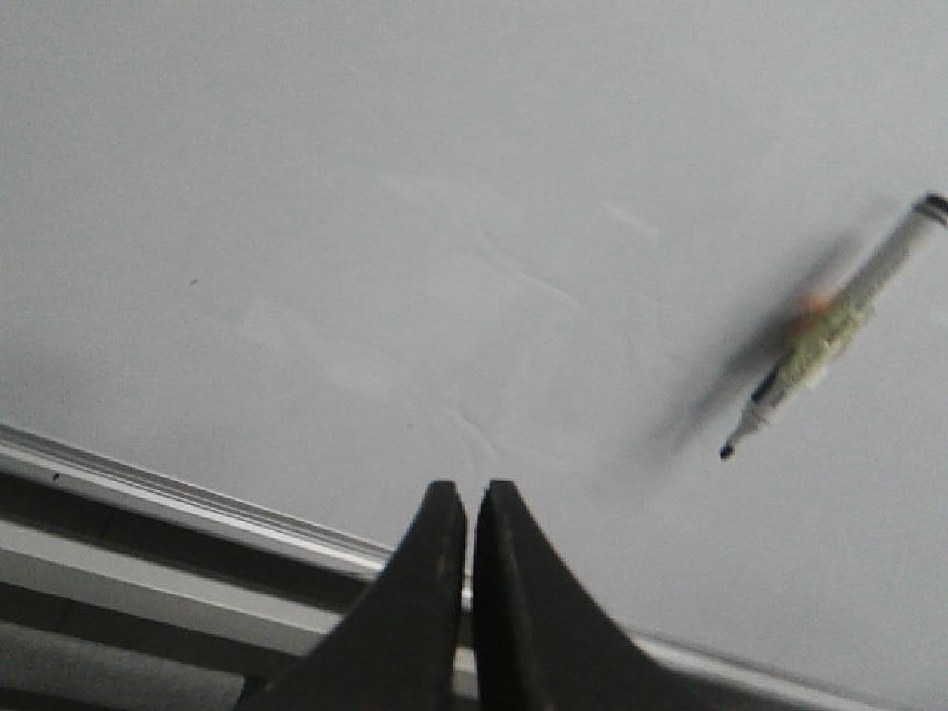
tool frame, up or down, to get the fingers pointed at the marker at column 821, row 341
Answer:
Down.
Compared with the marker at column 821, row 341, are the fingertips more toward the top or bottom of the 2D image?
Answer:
Bottom.
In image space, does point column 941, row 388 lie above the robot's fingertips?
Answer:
Yes.
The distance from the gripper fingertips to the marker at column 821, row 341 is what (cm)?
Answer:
About 22 centimeters.
